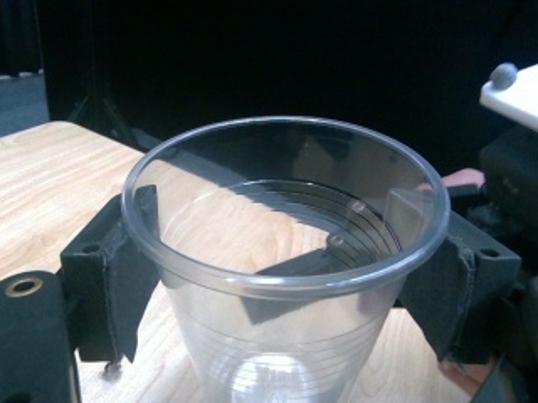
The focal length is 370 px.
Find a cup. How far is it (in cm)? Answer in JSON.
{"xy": [305, 205], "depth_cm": 12.1}
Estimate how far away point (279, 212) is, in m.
0.125
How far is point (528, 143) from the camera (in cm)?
12.5
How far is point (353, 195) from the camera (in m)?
0.103
